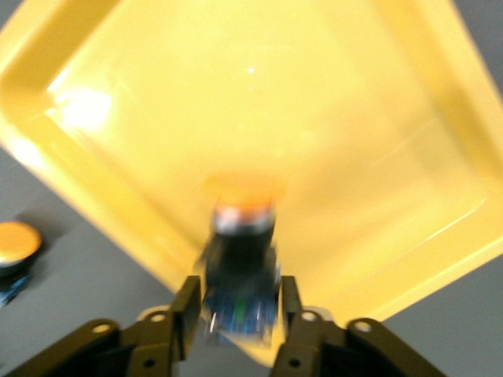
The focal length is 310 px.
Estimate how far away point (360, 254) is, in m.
0.266
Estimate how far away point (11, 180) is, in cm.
24.5
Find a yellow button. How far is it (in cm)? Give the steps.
Position in the image: (20, 239)
Edges: (20, 222), (20, 261)
Apparent size = 261 - 222 = 39 px
Real size: about 3.3 cm
Depth = focal length * real size / apparent size = 310 * 3.3 / 39 = 26.2 cm
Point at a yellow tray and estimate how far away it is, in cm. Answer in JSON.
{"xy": [364, 102], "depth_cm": 21.9}
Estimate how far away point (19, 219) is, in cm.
25.8
